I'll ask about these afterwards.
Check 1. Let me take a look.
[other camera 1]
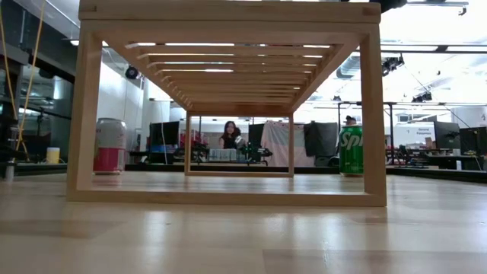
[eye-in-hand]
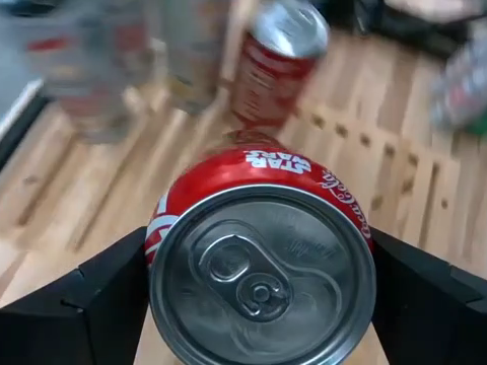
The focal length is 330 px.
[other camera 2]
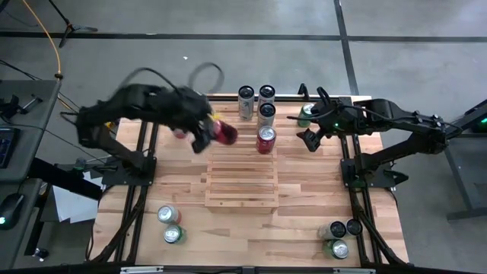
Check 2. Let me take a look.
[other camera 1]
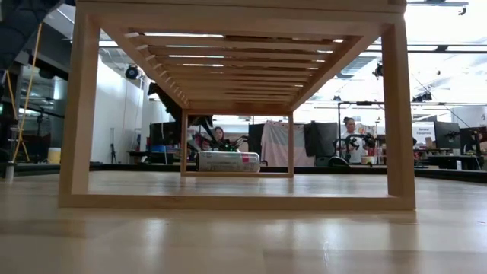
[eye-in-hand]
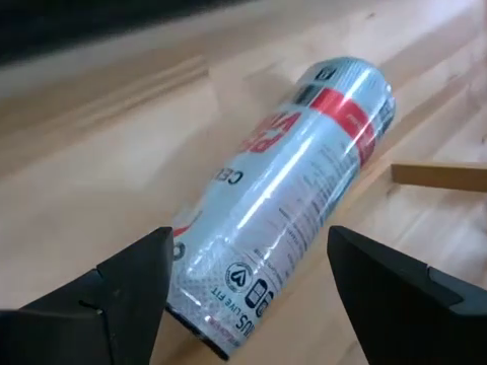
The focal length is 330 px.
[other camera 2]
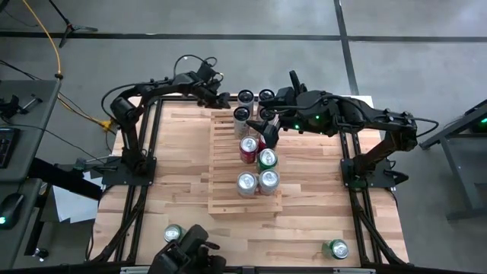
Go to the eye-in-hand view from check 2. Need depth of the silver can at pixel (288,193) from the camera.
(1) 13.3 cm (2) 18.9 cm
1
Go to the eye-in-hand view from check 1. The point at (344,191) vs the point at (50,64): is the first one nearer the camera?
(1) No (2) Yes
2
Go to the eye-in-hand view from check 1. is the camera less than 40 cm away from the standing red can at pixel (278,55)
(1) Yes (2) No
1
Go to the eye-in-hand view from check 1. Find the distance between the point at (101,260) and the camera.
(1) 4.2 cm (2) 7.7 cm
2
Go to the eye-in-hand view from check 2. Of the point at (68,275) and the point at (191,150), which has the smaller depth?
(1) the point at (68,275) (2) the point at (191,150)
1
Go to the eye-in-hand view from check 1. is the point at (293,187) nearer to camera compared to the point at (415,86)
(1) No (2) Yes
2
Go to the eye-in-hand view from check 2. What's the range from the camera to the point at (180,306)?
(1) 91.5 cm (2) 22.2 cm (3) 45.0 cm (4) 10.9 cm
4
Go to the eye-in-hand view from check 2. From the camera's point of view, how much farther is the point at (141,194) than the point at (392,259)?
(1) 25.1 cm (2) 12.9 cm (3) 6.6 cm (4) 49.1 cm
3
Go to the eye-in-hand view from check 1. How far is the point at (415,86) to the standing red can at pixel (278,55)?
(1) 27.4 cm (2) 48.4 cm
2
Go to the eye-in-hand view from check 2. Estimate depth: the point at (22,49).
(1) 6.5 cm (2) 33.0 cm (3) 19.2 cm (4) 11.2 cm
4
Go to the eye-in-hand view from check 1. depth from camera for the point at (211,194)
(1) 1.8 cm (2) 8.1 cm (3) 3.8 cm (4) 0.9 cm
2
